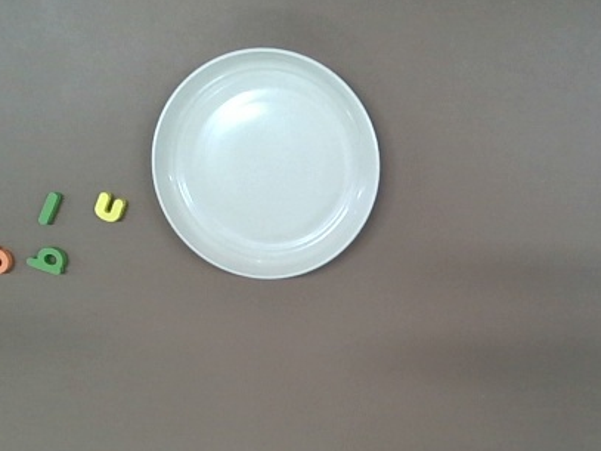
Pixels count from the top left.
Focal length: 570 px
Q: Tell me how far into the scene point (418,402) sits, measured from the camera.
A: 562 millimetres
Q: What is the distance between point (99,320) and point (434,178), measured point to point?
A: 350 millimetres
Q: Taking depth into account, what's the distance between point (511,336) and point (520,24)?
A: 287 millimetres
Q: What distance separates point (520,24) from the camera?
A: 502 millimetres
